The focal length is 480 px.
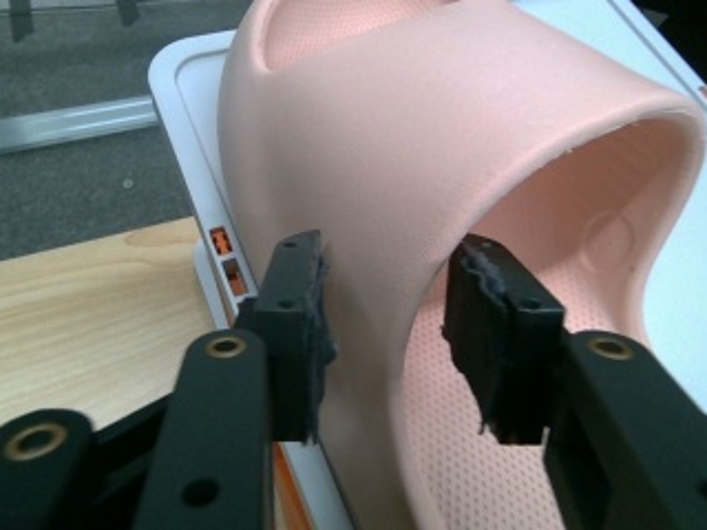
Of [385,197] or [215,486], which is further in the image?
[385,197]

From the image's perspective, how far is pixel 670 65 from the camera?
23.3cm

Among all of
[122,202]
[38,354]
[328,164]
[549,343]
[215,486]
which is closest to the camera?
[215,486]

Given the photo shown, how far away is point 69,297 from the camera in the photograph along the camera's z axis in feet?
0.984

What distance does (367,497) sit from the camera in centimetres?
10.7

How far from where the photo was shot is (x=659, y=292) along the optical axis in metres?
0.184

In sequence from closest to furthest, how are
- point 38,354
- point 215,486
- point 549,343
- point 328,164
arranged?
point 215,486 → point 549,343 → point 328,164 → point 38,354

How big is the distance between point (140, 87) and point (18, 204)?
1.322 feet

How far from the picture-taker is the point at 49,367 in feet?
0.922

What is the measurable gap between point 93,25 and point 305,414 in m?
1.457

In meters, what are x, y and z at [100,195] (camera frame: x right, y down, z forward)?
(-0.548, -0.151, 1.011)

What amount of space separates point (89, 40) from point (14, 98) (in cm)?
24.4

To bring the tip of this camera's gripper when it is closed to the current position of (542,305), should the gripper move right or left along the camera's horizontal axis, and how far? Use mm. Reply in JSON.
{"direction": "right", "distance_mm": 24}

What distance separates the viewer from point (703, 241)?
0.646 feet

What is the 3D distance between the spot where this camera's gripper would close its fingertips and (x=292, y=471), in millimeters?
60

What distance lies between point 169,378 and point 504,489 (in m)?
0.222

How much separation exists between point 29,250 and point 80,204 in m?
0.137

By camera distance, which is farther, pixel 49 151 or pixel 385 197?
pixel 49 151

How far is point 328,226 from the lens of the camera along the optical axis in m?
0.109

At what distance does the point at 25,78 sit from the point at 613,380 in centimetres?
139.2

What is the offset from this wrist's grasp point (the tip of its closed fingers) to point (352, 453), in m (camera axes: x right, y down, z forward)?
(-0.007, 0.040, 0.004)

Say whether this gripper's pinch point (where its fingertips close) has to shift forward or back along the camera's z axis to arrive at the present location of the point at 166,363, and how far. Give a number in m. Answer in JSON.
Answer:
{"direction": "forward", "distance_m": 0.183}

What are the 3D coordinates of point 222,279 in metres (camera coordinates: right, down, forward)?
(-0.040, 0.004, 0.146)

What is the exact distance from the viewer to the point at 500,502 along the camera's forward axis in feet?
0.441

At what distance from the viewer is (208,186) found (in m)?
0.159

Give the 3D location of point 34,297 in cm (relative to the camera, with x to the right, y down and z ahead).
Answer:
(-20.4, 2.0, 29.5)

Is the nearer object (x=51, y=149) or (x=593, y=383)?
(x=593, y=383)
